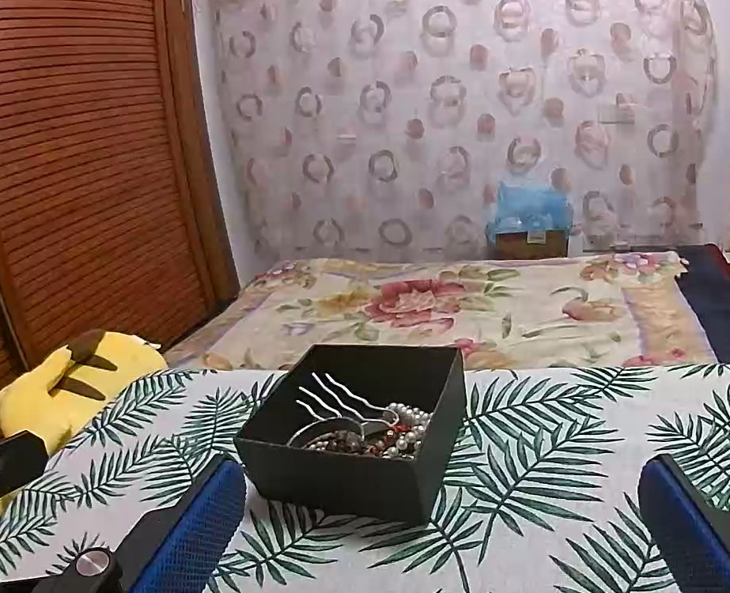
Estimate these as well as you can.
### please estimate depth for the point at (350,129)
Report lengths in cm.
215.7 cm

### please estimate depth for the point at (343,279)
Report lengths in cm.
152.2 cm

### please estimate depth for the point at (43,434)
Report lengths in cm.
58.0 cm

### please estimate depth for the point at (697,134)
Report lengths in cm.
167.2 cm

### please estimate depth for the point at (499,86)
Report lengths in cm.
192.1 cm

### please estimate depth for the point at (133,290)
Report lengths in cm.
118.9 cm

